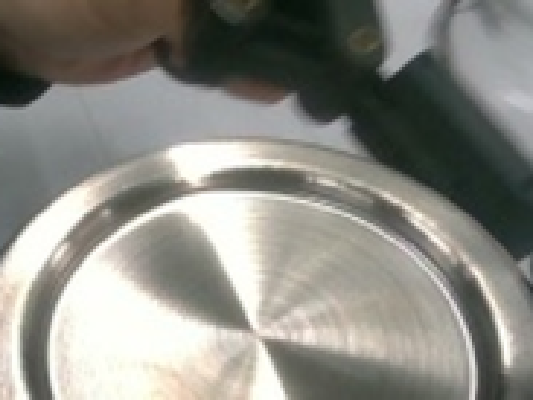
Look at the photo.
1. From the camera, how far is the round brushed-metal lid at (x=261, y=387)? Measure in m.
0.080 m
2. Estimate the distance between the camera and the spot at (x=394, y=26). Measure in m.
0.432 m
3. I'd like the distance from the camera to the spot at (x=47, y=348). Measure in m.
0.080 m
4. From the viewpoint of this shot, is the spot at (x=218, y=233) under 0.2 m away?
yes
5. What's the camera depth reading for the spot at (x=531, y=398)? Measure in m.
0.082 m
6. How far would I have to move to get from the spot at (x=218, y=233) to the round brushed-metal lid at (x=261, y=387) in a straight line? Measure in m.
0.021 m
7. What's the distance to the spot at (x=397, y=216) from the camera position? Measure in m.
0.096 m
